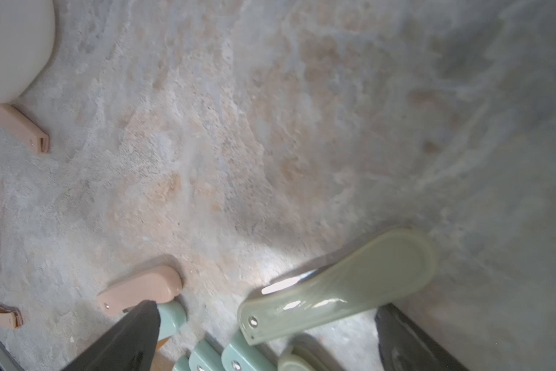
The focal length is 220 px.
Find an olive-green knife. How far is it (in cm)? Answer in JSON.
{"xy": [388, 268], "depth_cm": 9.1}
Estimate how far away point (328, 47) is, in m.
0.094
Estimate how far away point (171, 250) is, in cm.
15.4
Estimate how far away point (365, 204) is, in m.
0.095
